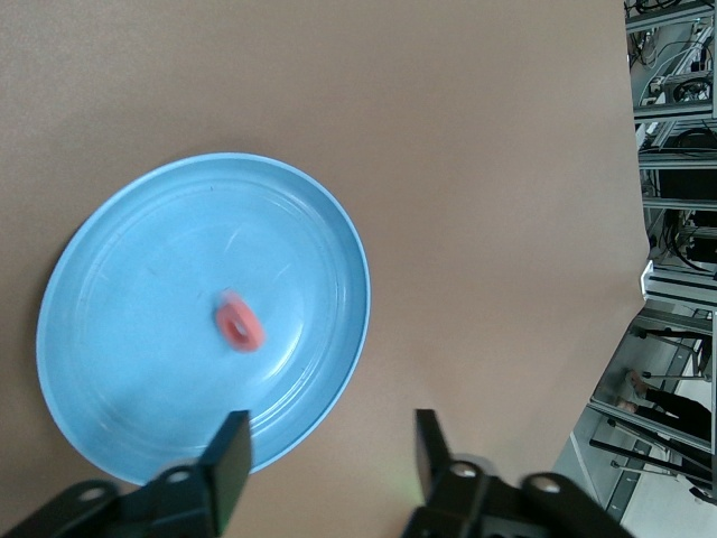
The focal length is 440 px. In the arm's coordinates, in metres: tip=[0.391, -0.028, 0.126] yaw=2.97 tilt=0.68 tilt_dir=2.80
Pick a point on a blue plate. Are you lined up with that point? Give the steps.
Blue plate: at (136, 447)
Going straight down, the gripper lands at: (206, 333)
Error right in the picture ≈ -0.049 m
Error up in the picture ≈ -0.051 m
Picture right, in the arm's axes = (cos(yaw), sin(yaw)) = (cos(2.97), sin(2.97)) = (-0.985, 0.171)
Picture up, in the arm's axes = (-sin(yaw), cos(yaw)) = (-0.171, -0.985)
Move = error right × picture right + error up × picture up = -0.049 × (-0.985, 0.171) + (-0.051) × (-0.171, -0.985) = (0.057, 0.042) m
Goal = tip + move = (0.391, -0.028) + (0.057, 0.042) = (0.448, 0.014) m
Length of the move = √(0.057² + 0.042²) = 0.071 m
Lined up (within 0.02 m)? 0.071 ≥ 0.02, so no
